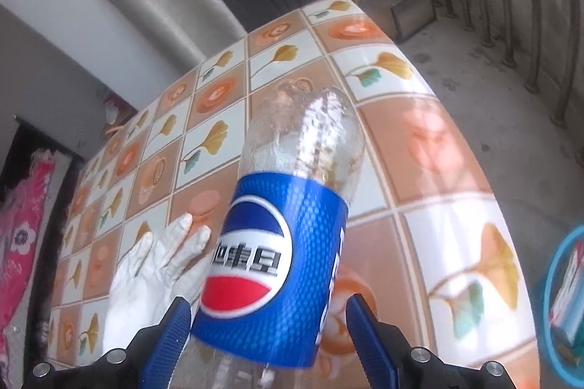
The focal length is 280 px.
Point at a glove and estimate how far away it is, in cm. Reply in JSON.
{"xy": [149, 277], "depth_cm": 21.8}
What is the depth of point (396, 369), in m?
0.064
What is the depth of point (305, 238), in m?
0.096
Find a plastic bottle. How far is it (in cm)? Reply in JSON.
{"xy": [320, 156], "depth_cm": 10.4}
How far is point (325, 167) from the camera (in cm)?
10.4
